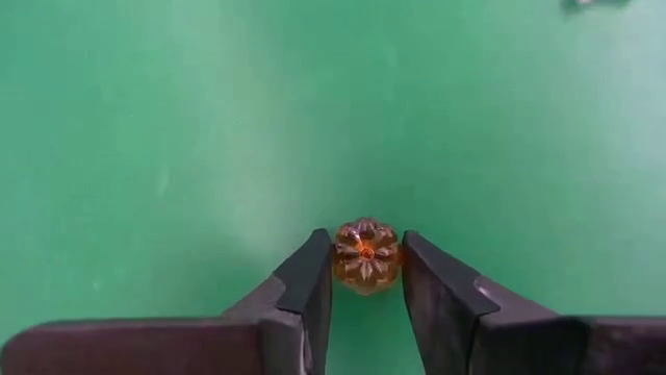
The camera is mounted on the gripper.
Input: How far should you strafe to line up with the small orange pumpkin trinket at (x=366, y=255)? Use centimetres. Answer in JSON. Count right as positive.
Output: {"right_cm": -0.1}
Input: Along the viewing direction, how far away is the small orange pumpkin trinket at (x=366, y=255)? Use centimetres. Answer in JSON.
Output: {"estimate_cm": 10.0}
